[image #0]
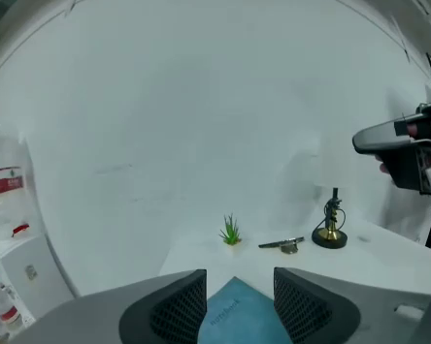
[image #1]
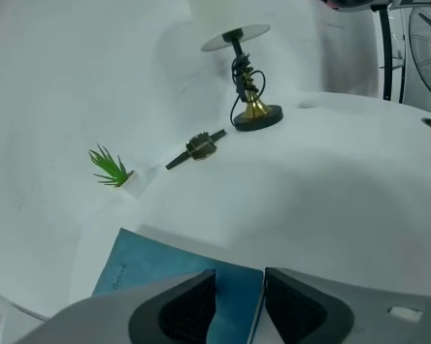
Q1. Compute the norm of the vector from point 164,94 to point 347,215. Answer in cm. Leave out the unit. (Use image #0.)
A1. 88.1

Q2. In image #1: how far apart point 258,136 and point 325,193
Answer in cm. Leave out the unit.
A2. 19.3

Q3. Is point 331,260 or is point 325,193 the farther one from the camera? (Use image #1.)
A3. point 325,193

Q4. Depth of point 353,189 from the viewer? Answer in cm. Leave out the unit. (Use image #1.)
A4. 12.6

